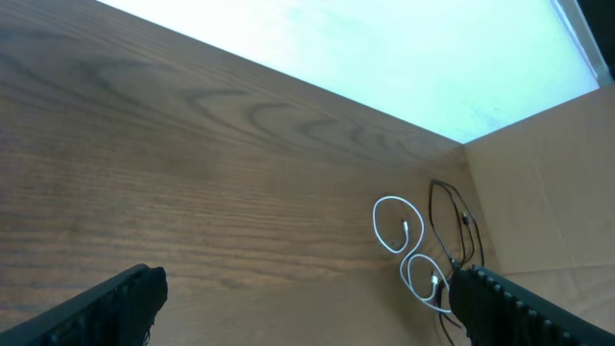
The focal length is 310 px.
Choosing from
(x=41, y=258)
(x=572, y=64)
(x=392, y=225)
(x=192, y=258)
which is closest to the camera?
(x=41, y=258)

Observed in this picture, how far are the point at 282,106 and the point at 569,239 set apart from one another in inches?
31.55

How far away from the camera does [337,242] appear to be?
0.51 m

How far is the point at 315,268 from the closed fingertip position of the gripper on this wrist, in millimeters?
382

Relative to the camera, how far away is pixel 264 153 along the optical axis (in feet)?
1.55

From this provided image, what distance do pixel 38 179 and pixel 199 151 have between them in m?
0.16

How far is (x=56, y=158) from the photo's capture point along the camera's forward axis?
0.30m

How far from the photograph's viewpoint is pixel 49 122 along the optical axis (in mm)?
306

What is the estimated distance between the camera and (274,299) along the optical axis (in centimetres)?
40.2

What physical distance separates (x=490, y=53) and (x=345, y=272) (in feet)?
1.61

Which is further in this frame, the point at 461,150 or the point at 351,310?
the point at 461,150

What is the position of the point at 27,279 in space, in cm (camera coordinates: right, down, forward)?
(-23.8, 8.9, 26.1)

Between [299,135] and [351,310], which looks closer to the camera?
[351,310]

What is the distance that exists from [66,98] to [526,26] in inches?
26.93

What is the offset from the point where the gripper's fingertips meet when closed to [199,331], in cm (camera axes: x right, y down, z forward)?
(-11.7, 13.5, 23.7)

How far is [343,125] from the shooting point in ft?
2.05

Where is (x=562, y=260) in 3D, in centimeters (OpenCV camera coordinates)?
(64.7, 22.4, 78.9)

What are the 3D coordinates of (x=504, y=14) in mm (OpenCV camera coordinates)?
(315, -257, 500)

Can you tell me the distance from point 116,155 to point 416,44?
0.49m

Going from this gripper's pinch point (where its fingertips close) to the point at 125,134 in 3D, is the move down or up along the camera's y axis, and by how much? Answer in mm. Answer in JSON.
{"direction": "up", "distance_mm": 78}

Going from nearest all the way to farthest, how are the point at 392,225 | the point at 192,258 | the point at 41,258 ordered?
1. the point at 41,258
2. the point at 192,258
3. the point at 392,225

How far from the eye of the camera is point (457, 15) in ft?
1.60

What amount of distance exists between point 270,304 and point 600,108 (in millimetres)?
912

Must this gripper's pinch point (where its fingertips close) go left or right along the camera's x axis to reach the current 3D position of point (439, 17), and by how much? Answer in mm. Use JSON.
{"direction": "right", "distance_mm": 205}

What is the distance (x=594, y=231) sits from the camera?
2.456ft

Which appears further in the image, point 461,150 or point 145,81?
point 461,150

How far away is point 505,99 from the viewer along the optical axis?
774 mm
